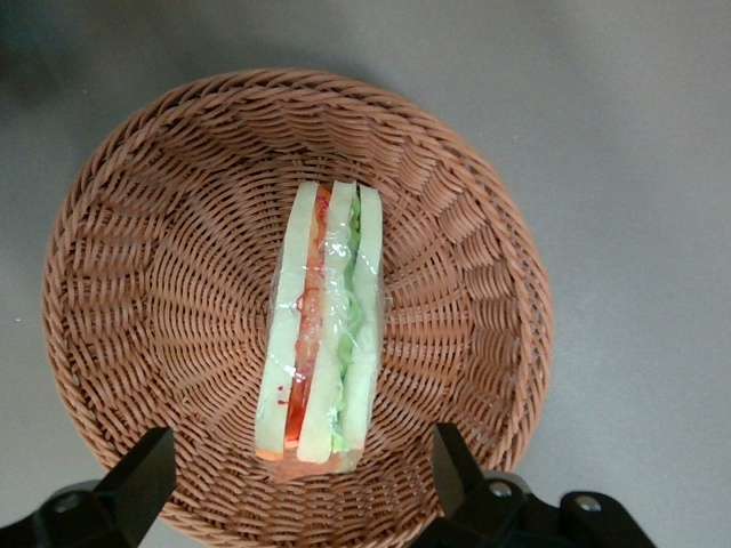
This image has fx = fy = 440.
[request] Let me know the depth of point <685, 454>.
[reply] Approximately 29.5 cm.
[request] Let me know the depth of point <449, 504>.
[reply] Approximately 12.3 cm.
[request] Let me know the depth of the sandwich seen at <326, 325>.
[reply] Approximately 20.1 cm.
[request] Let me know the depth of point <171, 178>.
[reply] Approximately 26.7 cm.
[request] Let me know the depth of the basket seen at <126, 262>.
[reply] Approximately 28.3 cm.
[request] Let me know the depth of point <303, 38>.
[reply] Approximately 26.7 cm.
